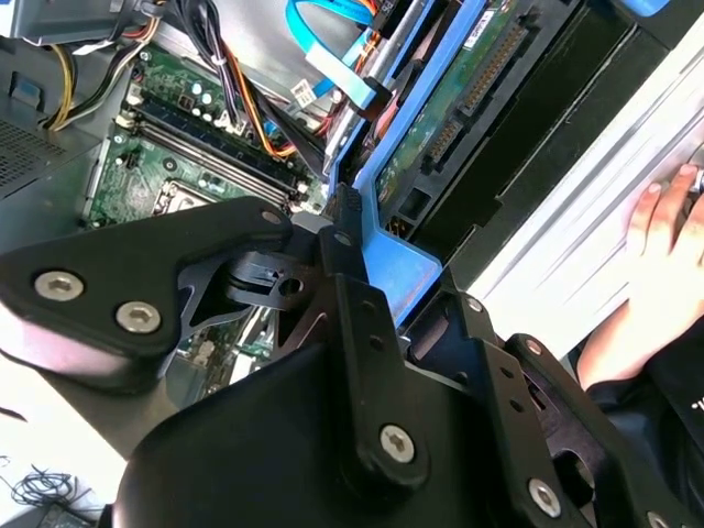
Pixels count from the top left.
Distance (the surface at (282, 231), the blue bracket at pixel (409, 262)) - 1.7 inches
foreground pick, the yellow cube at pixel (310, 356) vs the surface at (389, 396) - Yellow cube not visible
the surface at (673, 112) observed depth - 14.5 inches
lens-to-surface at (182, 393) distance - 15.7 inches
